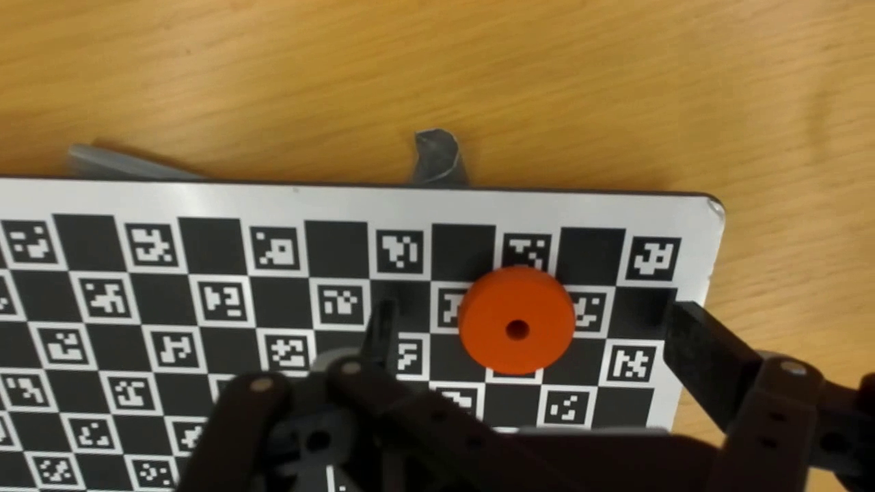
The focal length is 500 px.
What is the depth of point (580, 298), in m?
0.165
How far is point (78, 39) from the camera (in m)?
0.160
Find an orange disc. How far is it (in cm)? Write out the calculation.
Pixel: (517, 308)
Edge pixels: (459, 320), (574, 320)
Size in pixels = 574 - 459 = 115 px
Physical size ≈ 3.6 cm
Depth = focal length × physical size / size in pixels = 500 × 3.6 / 115 = 15.7 cm
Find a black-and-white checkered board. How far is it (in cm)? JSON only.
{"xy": [183, 284], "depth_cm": 16.8}
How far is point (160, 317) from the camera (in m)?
0.173
